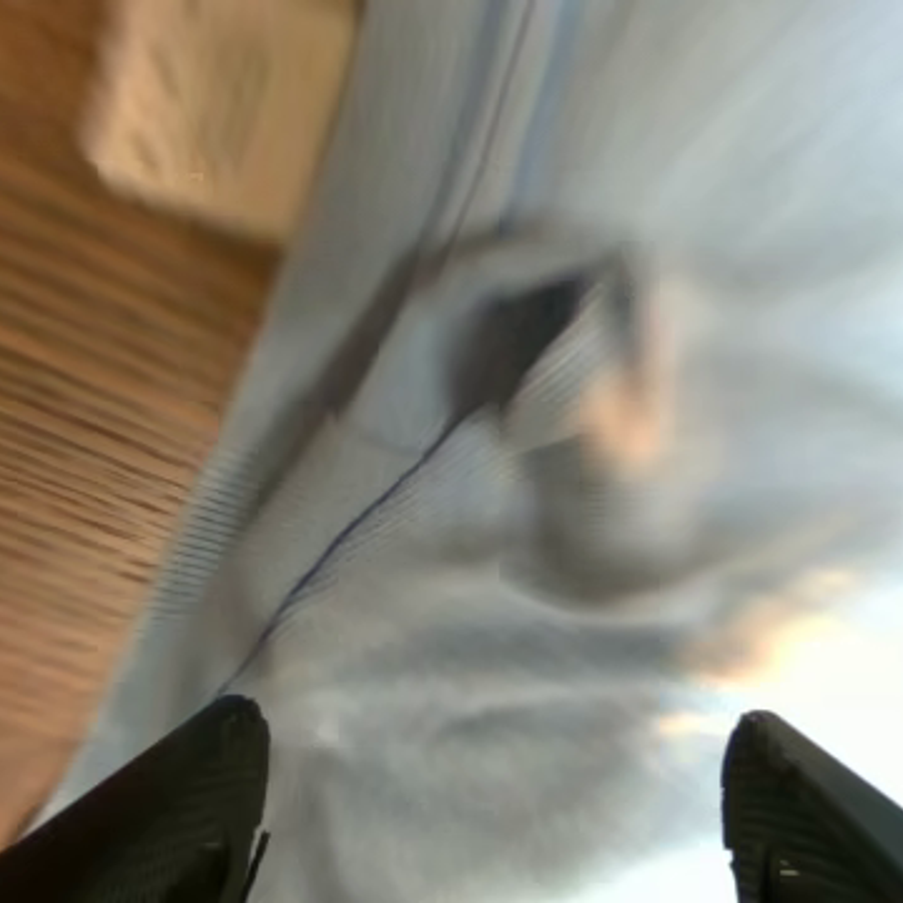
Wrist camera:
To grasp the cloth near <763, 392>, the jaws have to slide right.
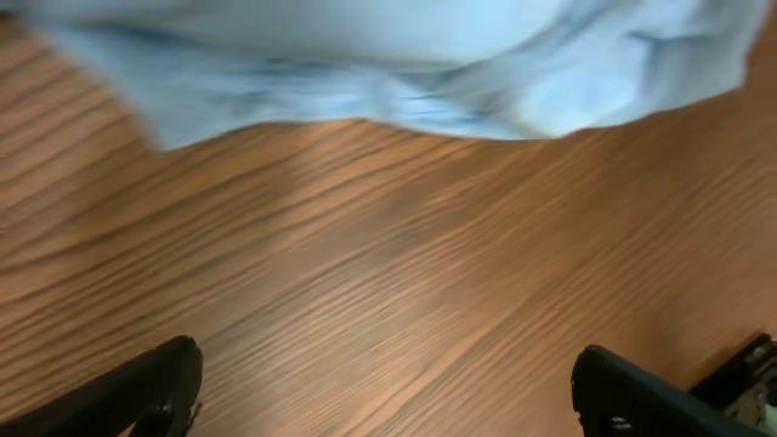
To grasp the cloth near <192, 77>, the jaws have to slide left.
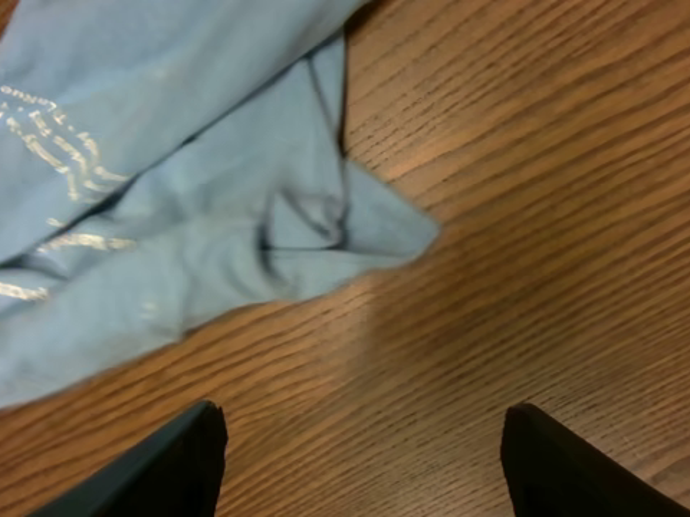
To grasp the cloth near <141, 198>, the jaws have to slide left.
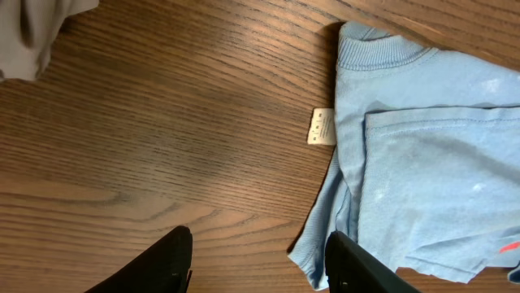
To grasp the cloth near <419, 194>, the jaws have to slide right.
